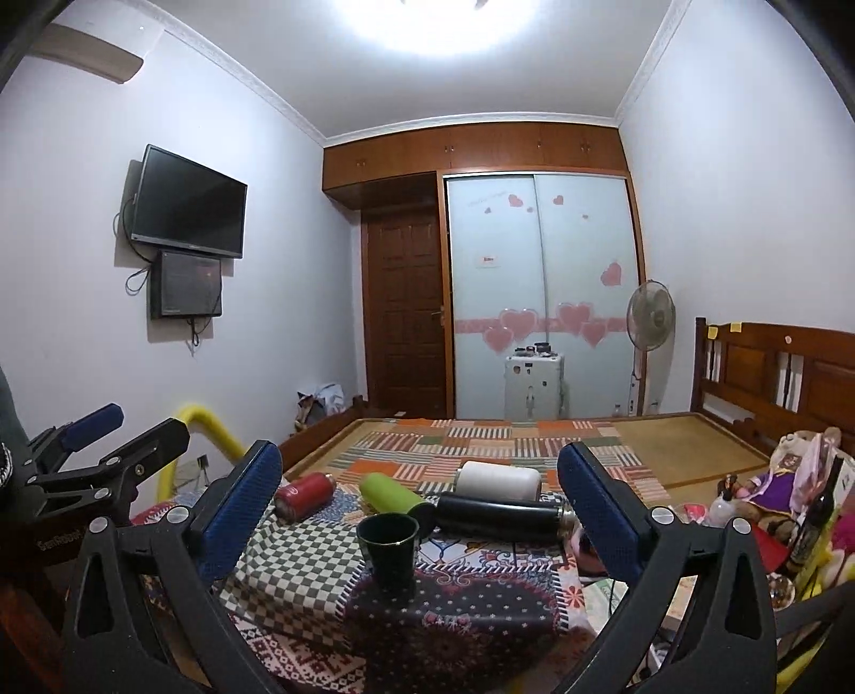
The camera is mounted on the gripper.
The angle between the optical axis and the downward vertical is 86°.
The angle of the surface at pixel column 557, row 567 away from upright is 90°.
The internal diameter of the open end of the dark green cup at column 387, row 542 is 7 cm.
